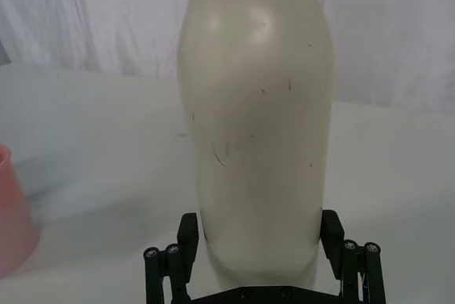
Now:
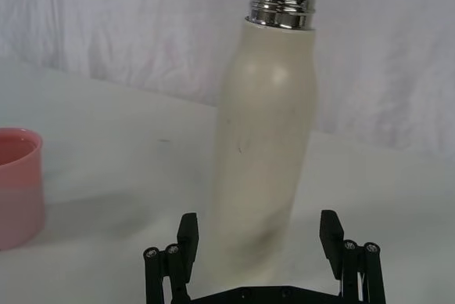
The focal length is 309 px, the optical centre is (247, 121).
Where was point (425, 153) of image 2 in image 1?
out of view
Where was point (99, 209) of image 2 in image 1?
[102, 223]
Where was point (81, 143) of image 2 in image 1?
[97, 146]
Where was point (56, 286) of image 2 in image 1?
out of view
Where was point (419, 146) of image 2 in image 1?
out of view
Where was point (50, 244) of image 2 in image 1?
[40, 271]
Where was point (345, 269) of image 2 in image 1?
on the gripper
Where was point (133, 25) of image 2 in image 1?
[153, 12]
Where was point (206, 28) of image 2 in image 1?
out of view
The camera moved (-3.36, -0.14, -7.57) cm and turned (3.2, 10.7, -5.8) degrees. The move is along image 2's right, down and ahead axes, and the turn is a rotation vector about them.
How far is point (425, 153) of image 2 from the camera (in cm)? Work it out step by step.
In image 1: out of view, so can't triangulate
Depth by eye ≈ 57.9 cm
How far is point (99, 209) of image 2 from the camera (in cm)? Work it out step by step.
In image 1: (102, 223)
Lens distortion: small
Without the rotation = (102, 223) rotated by (-3.2, -10.7, 5.8) degrees = (7, 236)
Shift in x = 7 − 99 = -92 px
Pixels from centre = 7 − 247 = -240 px
Depth = (focal length × move right − pixels from centre × move ahead) ÷ shift = (309 × (-3.36) − (-240) × (-7.57)) ÷ (-92) = (-1038.24 − 1816.8) ÷ (-92) = -2855.04 ÷ (-92) = 31.0 cm
